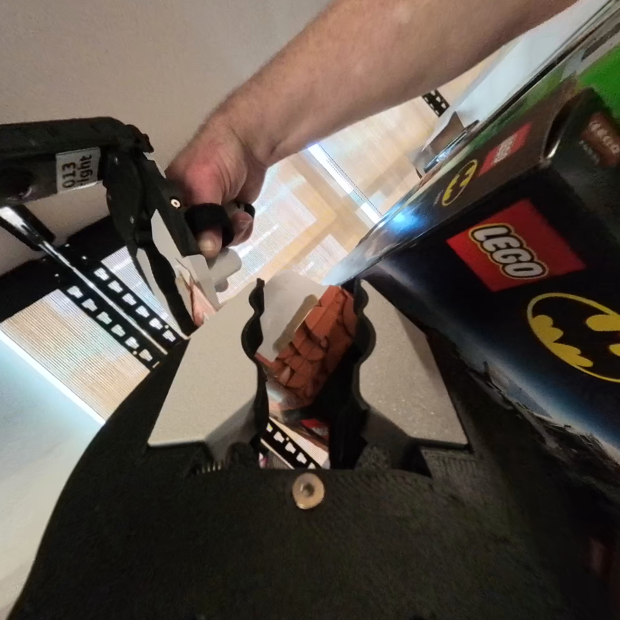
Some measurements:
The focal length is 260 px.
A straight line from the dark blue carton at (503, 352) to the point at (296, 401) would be 4.2 in long.
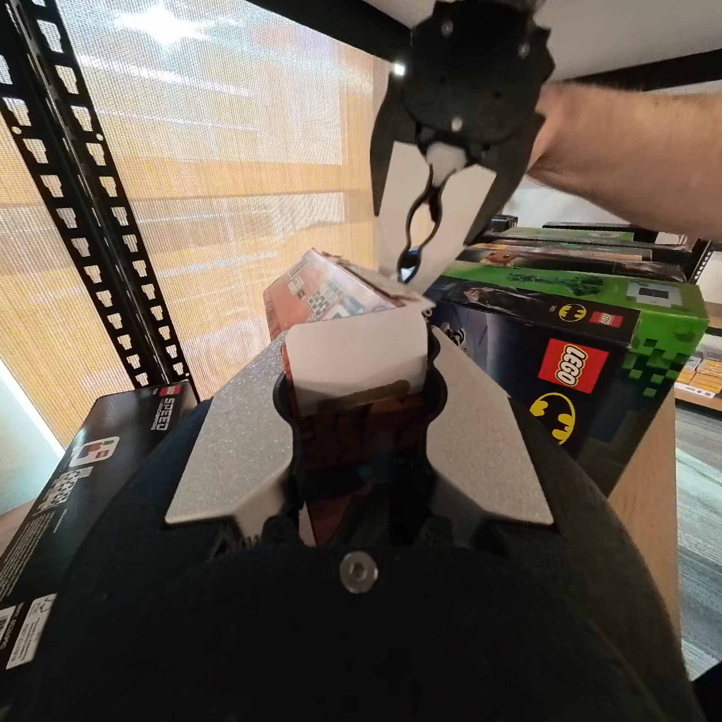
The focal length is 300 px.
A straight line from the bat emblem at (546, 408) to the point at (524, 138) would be 6.4 in long.
